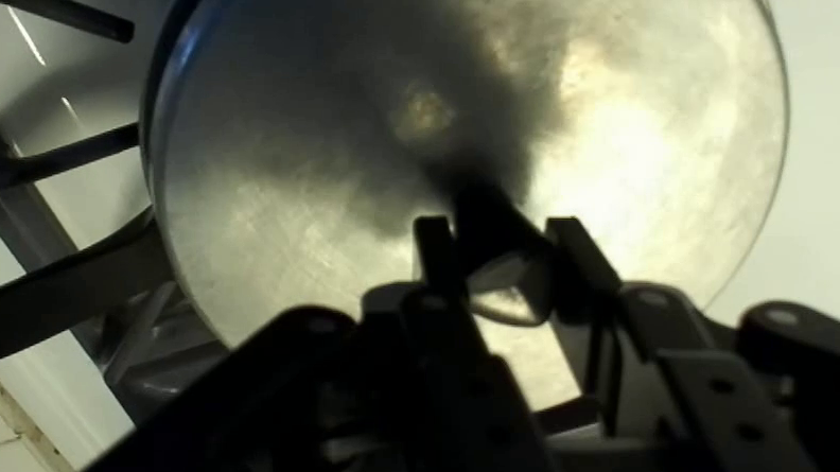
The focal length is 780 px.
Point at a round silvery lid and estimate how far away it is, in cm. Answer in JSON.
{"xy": [487, 19], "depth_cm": 16.3}
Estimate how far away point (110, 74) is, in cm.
29.6
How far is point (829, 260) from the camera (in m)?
0.34
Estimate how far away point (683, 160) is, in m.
0.18
